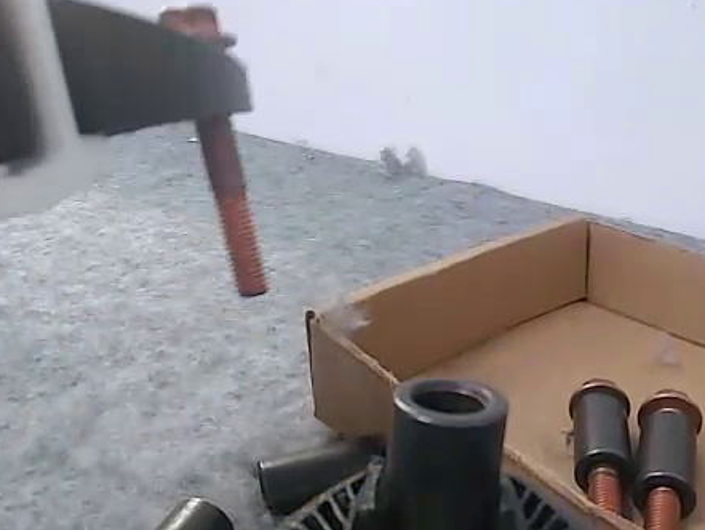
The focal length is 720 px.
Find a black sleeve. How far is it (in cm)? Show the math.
Location: (440, 485)
Opposite edges: (376, 492), (498, 502)
Apparent size = √((498 − 376)² + (502 − 492)²) = 122 px
Physical size ≈ 1.9 cm
Depth = focal length × physical size ÷ apparent size = 720 × 1.9 ÷ 122 = 11.2 cm
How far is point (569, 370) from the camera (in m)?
0.286
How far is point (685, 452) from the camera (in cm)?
21.2
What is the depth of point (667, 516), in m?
0.196
